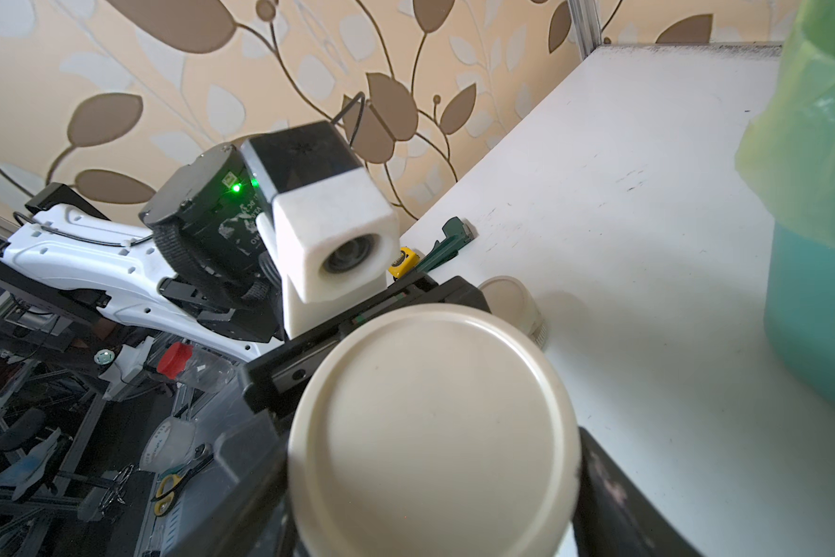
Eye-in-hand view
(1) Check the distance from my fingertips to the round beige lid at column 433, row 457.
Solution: It measures 1.3 centimetres.
